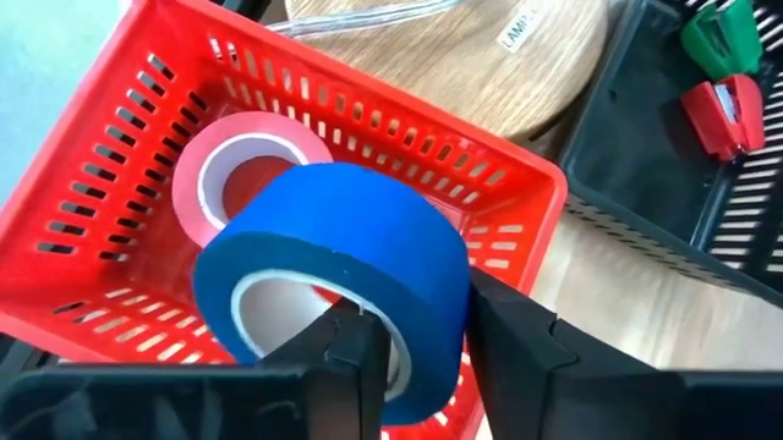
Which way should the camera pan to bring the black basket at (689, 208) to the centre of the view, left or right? right
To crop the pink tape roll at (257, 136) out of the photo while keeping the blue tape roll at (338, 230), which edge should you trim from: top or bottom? top
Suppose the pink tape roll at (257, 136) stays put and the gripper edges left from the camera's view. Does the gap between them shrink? yes
